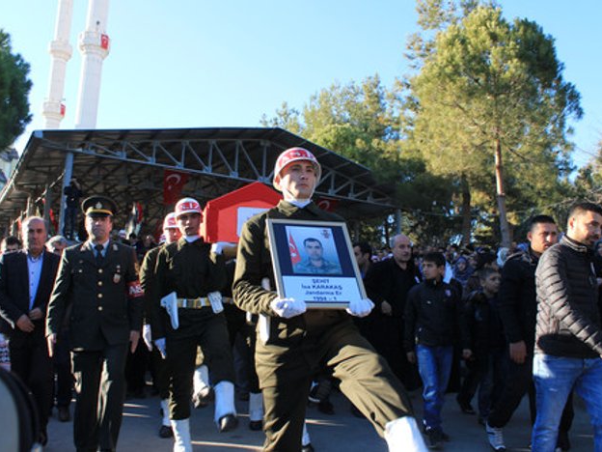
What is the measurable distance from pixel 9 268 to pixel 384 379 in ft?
13.3

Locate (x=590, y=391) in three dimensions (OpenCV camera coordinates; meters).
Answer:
(2.06, 1.18, 4.13)

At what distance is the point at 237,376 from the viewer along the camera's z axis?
7.43 m

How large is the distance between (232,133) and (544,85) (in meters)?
12.0

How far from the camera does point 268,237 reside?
11.2ft

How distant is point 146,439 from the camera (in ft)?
18.2

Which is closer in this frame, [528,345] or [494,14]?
[528,345]

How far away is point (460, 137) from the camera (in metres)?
21.5

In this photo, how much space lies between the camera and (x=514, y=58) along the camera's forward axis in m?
20.7

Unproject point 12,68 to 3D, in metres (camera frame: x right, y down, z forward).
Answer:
(-8.70, -4.75, 17.12)

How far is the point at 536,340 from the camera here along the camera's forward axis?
173 inches

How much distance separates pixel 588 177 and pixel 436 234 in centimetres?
1370

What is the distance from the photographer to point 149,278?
17.8ft

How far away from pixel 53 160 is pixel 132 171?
524cm

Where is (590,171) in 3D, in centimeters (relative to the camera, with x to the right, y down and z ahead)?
(1145, -215, 2295)

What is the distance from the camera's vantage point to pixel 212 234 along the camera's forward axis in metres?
7.16

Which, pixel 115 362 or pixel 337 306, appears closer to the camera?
pixel 337 306

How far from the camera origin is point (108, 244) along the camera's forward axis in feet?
16.7

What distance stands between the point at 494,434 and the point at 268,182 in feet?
66.5

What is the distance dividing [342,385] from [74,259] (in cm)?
291

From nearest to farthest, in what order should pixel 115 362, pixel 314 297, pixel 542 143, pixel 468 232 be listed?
pixel 314 297
pixel 115 362
pixel 542 143
pixel 468 232

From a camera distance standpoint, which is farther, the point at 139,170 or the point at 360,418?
the point at 139,170

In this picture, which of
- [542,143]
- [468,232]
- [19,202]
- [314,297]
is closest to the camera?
[314,297]
